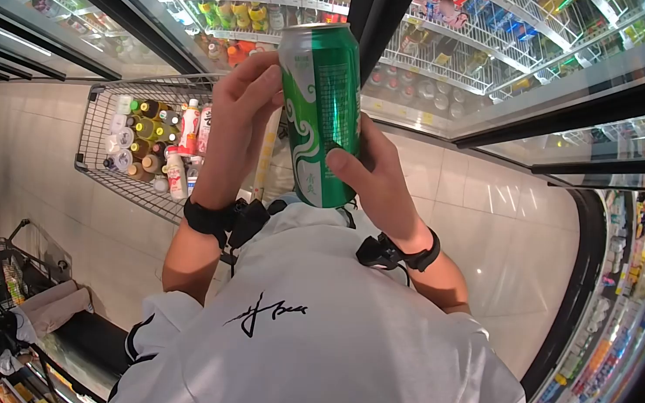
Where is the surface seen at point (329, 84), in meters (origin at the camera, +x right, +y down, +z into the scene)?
(0.007, -0.085, 0.181)

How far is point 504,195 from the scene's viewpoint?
2770 mm

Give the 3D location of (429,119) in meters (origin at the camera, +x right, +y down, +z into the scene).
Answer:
(0.517, -0.368, 1.152)

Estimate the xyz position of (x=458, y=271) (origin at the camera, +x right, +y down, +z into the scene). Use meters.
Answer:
(0.209, 0.110, 0.361)

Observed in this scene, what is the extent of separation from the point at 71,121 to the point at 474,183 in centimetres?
289.6

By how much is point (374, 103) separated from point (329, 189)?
1.05 metres

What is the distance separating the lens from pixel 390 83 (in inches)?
41.98

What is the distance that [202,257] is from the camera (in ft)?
1.06

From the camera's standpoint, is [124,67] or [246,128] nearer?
[246,128]

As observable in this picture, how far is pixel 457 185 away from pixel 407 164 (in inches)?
15.00

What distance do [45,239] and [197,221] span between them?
8.110 feet

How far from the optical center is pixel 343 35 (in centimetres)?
17.4

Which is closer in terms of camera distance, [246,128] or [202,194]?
[246,128]

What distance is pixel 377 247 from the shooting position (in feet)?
1.06

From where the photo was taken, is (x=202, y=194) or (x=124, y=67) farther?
(x=124, y=67)

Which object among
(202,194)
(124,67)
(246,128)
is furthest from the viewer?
(124,67)

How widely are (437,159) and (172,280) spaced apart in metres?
1.55

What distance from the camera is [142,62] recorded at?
1014 mm

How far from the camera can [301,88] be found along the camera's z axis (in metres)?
0.18

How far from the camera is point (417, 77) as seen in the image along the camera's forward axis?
1.05 metres

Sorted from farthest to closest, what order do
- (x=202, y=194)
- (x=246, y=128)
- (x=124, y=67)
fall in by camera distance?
(x=124, y=67), (x=202, y=194), (x=246, y=128)

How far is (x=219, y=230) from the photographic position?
0.28 m

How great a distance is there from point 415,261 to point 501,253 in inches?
74.14
